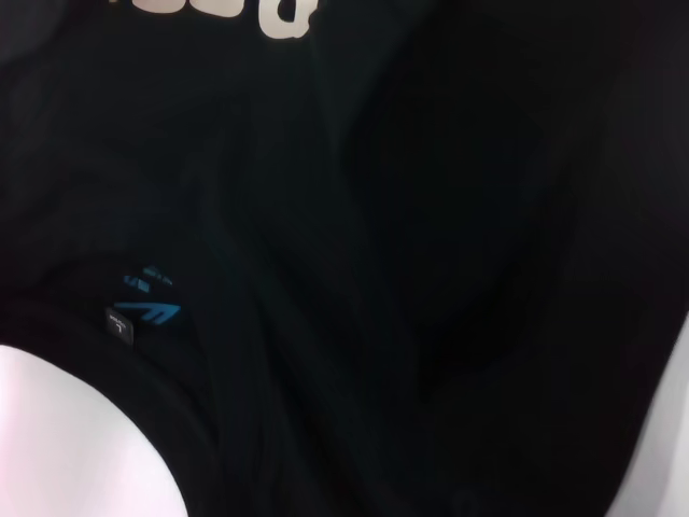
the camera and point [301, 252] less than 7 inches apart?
no
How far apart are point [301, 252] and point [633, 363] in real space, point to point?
roughly 5.0 inches
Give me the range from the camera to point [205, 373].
roughly 10.7 inches
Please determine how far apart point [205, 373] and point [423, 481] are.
roughly 4.1 inches
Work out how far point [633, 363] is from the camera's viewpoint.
roughly 7.8 inches
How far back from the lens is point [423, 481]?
roughly 8.6 inches
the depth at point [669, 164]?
roughly 7.9 inches
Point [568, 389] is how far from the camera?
roughly 8.0 inches
